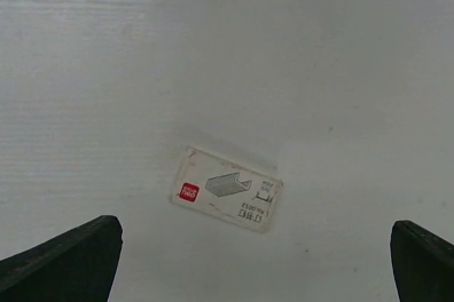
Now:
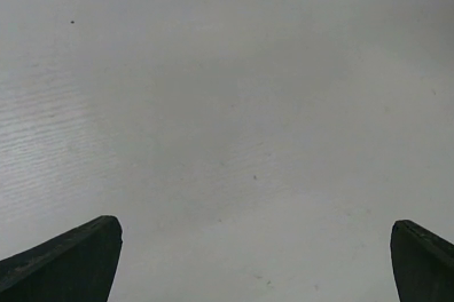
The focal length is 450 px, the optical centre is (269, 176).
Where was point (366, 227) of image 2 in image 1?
[432, 221]
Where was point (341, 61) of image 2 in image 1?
out of view
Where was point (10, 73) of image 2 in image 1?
out of view
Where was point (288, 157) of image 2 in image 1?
[376, 116]
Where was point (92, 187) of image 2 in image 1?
[139, 88]
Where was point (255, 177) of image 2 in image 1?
[329, 130]
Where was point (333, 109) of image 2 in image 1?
[449, 72]
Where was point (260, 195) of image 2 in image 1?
[329, 152]
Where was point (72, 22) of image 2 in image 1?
out of view
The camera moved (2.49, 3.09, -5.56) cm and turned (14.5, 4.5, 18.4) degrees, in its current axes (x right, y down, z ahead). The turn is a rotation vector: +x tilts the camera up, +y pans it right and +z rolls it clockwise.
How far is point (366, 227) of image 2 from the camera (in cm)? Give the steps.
In image 1: (432, 221)
Lens distortion: small
Without the rotation = (432, 221) rotated by (-14.5, -4.5, -18.4) degrees = (424, 286)
Parallax in y = 286 - 227 = 59 px
Pixels from centre = 286 - 176 = 110 px
Depth = (focal length * move down - pixels from centre * move ahead) / parallax = (450 * 3.09 - 110 * (-5.56)) / 59 = (1390.5 - (-611.6)) / 59 = 2002.1 / 59 = 33.9 cm
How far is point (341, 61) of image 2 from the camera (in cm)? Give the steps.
In image 1: out of view, so can't triangulate
Estimated depth: about 35.8 cm
